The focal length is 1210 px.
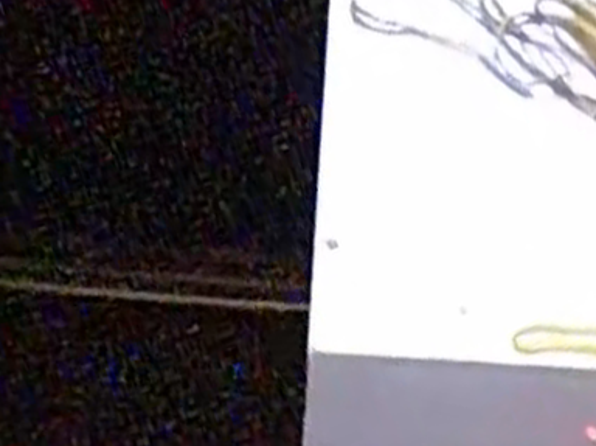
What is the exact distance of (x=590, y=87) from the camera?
478mm

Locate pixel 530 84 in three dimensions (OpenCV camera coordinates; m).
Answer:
(0.093, -0.055, 0.480)

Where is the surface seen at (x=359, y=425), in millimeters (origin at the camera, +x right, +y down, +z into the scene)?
(20, 65, 389)

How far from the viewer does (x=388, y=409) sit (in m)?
0.392

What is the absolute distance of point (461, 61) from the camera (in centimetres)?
48.8

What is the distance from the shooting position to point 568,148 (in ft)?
1.544

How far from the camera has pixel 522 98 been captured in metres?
0.477

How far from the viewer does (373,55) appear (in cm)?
49.2

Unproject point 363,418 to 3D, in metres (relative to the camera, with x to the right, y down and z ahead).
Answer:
(0.021, 0.063, 0.390)

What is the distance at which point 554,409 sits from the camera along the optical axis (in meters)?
0.390

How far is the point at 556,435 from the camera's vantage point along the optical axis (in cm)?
38.4

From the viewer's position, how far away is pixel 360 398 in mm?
393
